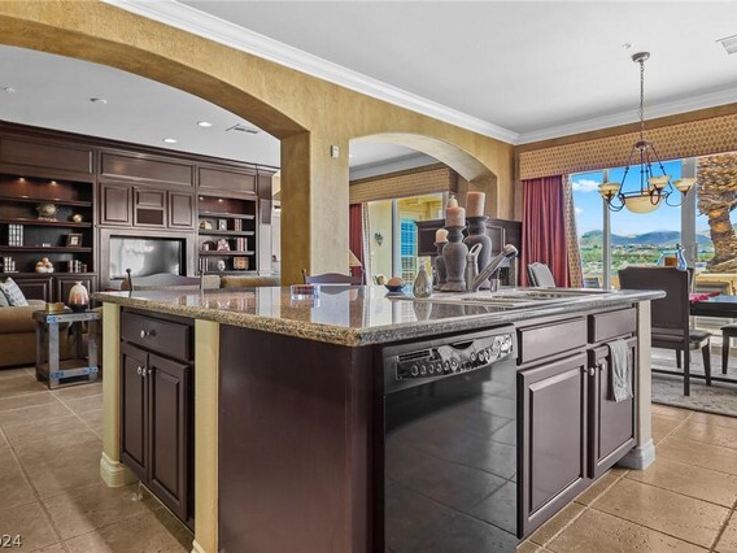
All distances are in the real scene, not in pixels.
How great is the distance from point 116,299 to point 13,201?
5.96m

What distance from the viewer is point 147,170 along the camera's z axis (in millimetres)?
7394

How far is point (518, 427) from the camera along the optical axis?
1.56 meters

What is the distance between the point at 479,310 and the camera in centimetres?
140

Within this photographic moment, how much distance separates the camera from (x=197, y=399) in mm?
1540

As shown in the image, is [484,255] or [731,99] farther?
[731,99]

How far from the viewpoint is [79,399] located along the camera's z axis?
3.63 metres

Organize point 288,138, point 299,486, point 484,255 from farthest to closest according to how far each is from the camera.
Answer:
point 288,138
point 484,255
point 299,486

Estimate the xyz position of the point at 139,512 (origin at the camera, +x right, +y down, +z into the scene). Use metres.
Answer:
(-0.95, 0.97, 1.96)

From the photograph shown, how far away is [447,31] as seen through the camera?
3802mm

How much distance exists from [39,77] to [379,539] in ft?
17.5

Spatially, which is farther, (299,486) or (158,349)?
(158,349)

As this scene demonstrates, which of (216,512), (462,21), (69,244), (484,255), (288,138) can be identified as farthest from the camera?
(69,244)

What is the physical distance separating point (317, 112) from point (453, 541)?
387cm

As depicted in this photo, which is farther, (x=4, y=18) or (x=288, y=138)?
(x=288, y=138)

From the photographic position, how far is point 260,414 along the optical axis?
1.31 m

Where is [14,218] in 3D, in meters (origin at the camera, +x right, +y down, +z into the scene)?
(-4.77, -0.78, 6.37)

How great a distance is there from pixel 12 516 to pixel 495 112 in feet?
18.6

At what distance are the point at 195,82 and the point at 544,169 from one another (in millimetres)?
4625

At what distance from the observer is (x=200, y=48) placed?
356 cm

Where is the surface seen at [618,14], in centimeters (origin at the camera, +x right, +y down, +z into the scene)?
(183, -192, 357)

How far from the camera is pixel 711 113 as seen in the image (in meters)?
5.21

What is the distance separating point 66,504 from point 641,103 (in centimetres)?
576
